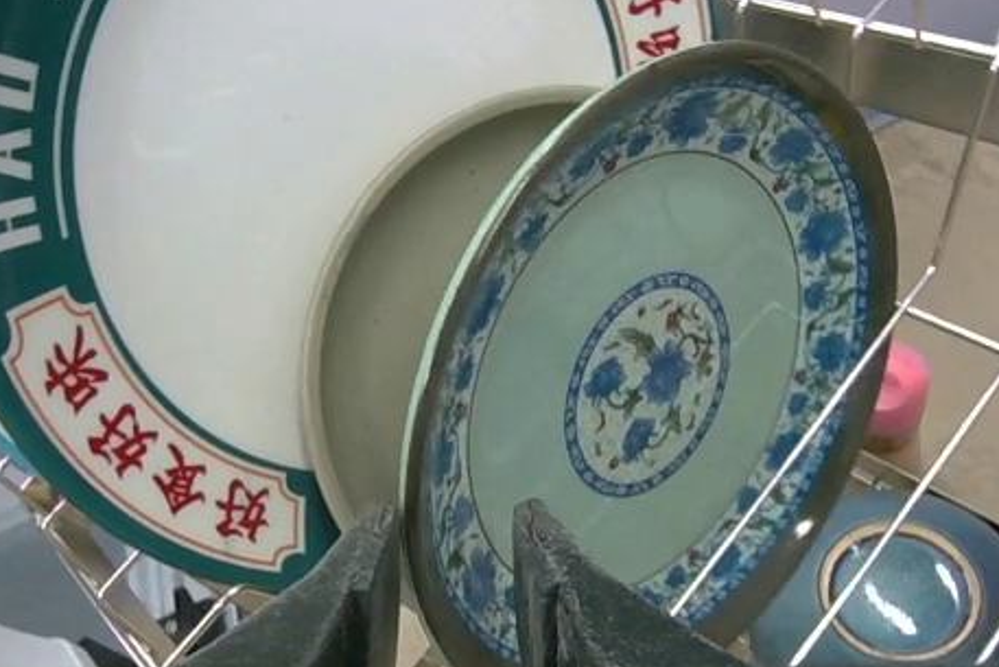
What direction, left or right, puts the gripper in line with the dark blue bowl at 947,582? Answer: right
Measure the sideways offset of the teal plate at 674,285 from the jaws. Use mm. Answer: right: 52mm
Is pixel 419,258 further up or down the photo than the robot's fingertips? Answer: up
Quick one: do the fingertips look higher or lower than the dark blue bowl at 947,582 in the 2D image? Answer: higher
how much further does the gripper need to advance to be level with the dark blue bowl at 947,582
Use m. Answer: ~0.102m
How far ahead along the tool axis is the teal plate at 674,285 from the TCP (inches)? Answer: ~2.8in
